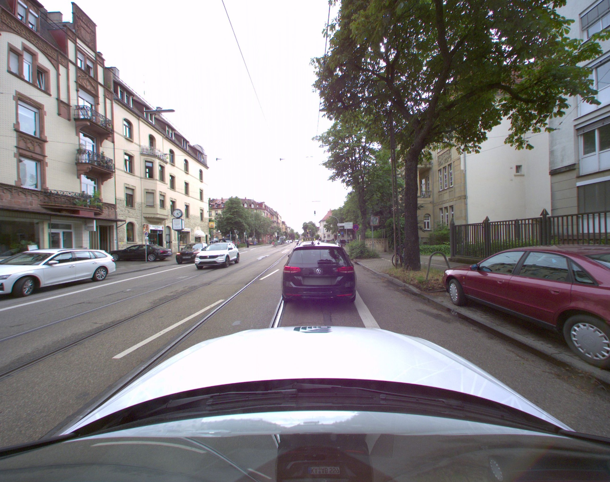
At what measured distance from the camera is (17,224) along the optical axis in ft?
58.4

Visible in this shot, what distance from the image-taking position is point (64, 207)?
53.5ft

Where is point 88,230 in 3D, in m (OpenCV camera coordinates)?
(-17.70, -0.70, 18.33)

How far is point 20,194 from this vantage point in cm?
1424

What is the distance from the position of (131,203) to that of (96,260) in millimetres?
17080

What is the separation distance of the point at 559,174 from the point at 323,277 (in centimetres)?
1628

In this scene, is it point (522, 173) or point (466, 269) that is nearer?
point (466, 269)

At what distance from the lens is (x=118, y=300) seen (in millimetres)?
6338

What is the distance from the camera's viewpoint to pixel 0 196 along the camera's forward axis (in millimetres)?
13288

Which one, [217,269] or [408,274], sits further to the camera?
[217,269]

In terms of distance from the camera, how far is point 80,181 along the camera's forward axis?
18.3 metres

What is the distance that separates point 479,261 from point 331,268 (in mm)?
3090

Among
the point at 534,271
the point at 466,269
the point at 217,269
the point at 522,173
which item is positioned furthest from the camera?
the point at 522,173

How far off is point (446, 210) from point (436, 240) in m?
3.70

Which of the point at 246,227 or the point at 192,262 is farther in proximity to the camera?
the point at 246,227

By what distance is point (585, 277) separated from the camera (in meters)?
2.96

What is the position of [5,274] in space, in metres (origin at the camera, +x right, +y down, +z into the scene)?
(-9.43, 1.05, 7.09)

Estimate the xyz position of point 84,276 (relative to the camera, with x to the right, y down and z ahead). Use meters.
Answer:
(-9.36, 1.50, 9.50)

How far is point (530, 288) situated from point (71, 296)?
11275 mm

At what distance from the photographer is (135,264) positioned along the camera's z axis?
55.0ft

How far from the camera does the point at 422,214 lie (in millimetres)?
24973

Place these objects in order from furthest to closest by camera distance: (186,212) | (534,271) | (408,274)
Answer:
(186,212) → (408,274) → (534,271)

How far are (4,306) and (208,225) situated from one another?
3785cm
